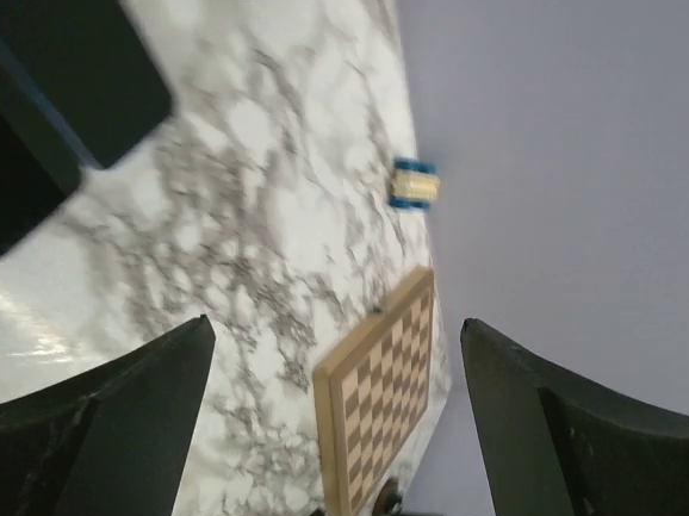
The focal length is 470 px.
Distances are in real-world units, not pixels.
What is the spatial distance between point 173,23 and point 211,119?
2.49 inches

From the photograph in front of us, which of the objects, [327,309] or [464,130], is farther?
[464,130]

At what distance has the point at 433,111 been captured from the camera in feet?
1.93

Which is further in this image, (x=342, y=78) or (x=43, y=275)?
(x=342, y=78)

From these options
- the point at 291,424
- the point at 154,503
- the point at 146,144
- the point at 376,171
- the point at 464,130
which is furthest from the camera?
the point at 464,130

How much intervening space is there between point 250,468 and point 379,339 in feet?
0.73

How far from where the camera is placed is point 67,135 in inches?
9.59

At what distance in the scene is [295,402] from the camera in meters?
0.50

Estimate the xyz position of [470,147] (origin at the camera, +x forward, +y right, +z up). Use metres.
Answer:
(0.599, 0.162, 0.142)

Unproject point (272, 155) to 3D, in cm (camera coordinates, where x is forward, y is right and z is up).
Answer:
(39.1, -6.0, 8.5)

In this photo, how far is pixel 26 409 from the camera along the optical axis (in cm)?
7.8

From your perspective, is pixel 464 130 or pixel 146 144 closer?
pixel 146 144

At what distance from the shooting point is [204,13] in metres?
0.31

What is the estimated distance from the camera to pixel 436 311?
86.5 centimetres

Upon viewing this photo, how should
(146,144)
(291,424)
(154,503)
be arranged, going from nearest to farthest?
(154,503)
(146,144)
(291,424)

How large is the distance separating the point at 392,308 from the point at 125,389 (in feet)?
1.77

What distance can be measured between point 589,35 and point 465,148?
19.3 cm

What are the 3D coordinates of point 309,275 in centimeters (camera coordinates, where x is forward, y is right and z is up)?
(47.4, -3.5, -1.8)

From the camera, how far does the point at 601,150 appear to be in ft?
1.69

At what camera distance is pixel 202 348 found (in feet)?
0.46

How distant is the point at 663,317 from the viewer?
635 millimetres

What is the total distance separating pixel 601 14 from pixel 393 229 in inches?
12.63
